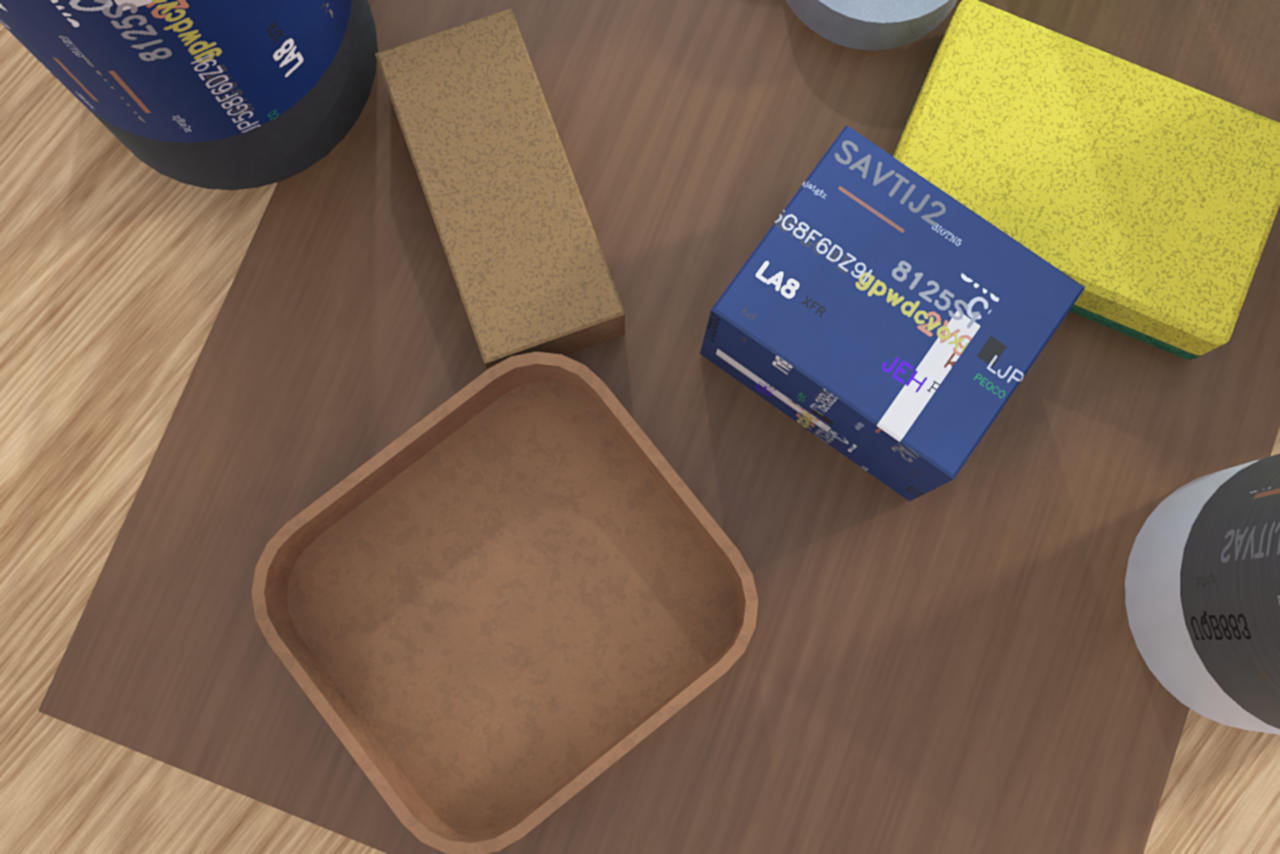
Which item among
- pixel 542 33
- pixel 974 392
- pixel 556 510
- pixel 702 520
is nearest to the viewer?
pixel 974 392

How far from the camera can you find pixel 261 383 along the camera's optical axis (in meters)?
0.40

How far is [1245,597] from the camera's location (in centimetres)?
32.0

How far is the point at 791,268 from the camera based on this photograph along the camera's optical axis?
0.35m

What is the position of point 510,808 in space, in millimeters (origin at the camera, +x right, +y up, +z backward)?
(-36, -107, -383)

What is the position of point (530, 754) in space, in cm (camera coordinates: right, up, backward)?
(-3.1, -9.3, -38.5)

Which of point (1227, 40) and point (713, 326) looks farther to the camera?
point (1227, 40)

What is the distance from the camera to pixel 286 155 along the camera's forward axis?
0.40 m

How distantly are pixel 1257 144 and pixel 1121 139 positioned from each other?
1.55 inches

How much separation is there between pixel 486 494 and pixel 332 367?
0.06 m

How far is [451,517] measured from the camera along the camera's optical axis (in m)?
0.40

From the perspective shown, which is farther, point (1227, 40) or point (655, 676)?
point (1227, 40)

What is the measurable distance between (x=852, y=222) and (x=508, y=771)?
0.587 ft

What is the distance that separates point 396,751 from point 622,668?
68 mm

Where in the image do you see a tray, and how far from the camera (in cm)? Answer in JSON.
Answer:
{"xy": [504, 602], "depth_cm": 39.2}

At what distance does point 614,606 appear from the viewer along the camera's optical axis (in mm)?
392

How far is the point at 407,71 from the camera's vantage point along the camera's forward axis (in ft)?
1.28

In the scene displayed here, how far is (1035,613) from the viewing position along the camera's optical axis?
0.40m
